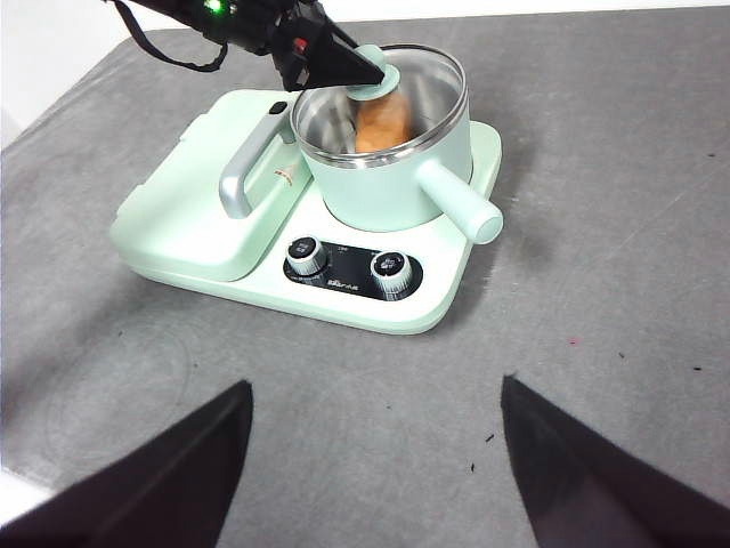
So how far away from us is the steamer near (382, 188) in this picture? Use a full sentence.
Judging by eye, the steamer near (382, 188) is 43.4 cm from the camera.
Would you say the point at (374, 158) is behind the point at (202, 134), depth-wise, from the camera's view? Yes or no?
No.
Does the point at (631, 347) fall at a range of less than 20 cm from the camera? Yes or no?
No.
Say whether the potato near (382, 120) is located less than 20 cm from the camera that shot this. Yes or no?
No.
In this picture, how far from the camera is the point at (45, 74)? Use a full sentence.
The camera is separated from the point at (45, 74) by 124.8 cm.
